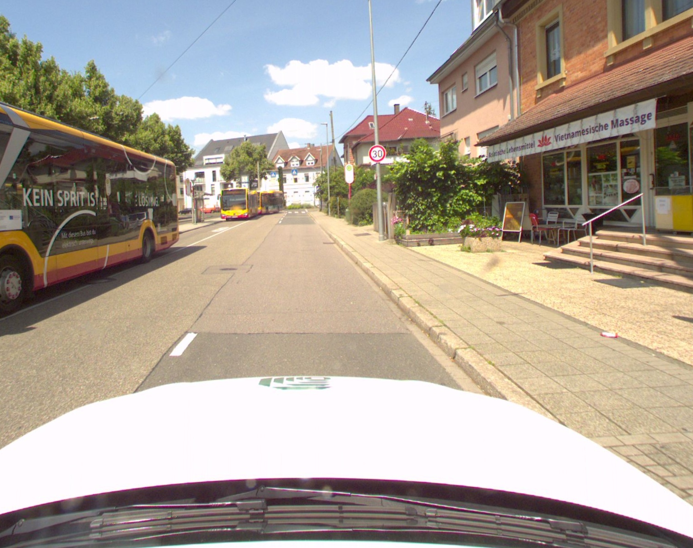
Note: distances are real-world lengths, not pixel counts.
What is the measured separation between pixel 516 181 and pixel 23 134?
13.7m

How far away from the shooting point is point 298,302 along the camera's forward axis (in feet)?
23.3

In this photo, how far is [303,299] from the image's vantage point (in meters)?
7.43

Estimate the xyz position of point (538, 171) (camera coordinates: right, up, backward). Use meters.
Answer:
(5.88, 3.20, -14.38)

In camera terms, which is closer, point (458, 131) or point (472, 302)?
point (472, 302)

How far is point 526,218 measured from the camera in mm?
13782

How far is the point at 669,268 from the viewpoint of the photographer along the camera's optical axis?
295 inches

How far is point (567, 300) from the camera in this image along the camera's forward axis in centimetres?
656

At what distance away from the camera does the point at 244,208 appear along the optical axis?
39.0 metres

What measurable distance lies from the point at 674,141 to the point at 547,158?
18.8 feet

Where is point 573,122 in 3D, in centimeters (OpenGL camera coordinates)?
(486, 327, -994)

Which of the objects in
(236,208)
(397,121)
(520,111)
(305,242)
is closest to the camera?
(520,111)

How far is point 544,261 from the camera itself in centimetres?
999

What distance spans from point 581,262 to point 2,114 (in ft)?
33.7

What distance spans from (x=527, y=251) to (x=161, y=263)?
966 centimetres

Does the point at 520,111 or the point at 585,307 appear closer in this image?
the point at 585,307

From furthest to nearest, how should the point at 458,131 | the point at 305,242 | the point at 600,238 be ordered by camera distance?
the point at 458,131
the point at 305,242
the point at 600,238

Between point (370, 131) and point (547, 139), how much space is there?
40.8 metres

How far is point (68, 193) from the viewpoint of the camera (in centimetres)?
770

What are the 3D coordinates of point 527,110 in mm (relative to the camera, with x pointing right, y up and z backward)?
(5287, 4807, -13378)

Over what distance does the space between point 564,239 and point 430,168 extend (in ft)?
13.9

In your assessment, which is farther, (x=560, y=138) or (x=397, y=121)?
(x=397, y=121)

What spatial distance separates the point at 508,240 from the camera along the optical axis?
46.1 feet
